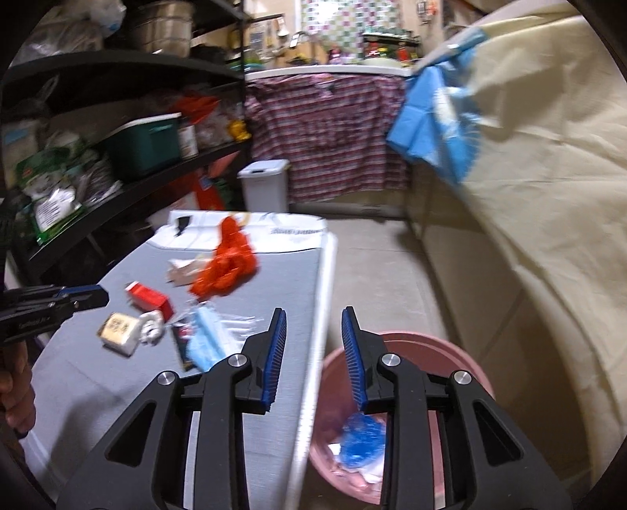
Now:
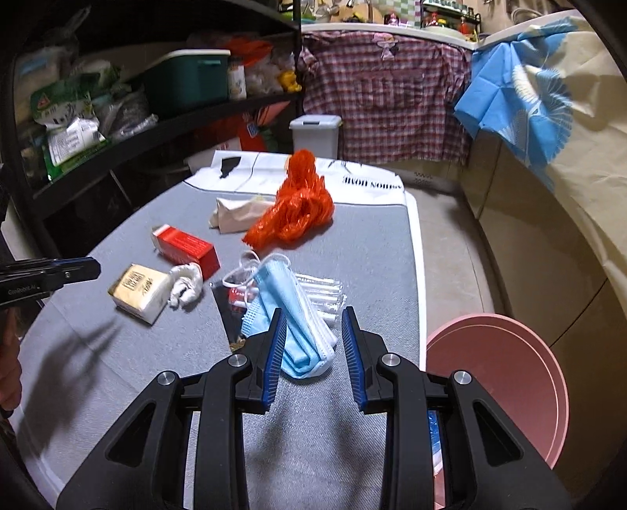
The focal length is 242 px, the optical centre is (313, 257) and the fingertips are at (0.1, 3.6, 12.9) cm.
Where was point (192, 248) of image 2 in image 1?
[154, 299]
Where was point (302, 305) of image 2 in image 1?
[219, 337]
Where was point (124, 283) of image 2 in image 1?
[108, 327]
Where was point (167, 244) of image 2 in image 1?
[136, 297]
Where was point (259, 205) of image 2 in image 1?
[201, 262]
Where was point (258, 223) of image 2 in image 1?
[198, 278]
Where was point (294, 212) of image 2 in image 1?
[224, 267]
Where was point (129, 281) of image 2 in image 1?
[111, 325]
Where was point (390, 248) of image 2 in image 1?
[298, 288]
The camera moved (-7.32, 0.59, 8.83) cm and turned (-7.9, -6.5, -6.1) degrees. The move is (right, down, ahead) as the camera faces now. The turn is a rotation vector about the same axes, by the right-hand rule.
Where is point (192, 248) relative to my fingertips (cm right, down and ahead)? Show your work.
Same point in image 1: (154, 299)
Lens distortion: too large to triangulate
Depth: about 23.9 cm
Right of the camera: about -13.1 cm
Down from the camera: about -1.0 cm
From the fingertips = (right, down, depth) - fingertips = (-13.1, -1.0, 23.9) - (0.1, 3.6, 12.9) = (-13.2, -4.6, 11.0) cm
Is that point where the fingertips would close? no
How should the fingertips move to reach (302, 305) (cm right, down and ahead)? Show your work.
Same point in image 1: (219, 337)
Lens distortion: too large to triangulate
Depth: about 17.7 cm
Right of the camera = (x - centre x) * depth / focal length = (302 - 313) * 17.7 / 242 = -0.8 cm
Down from the camera = (y - centre y) * depth / focal length = (305 - 257) * 17.7 / 242 = 3.5 cm
From the fingertips = (right, down, depth) - fingertips = (-0.8, 3.5, 17.7) - (0.1, 3.6, 12.9) = (-0.9, -0.1, 4.8) cm
Is that point where the fingertips would close? no
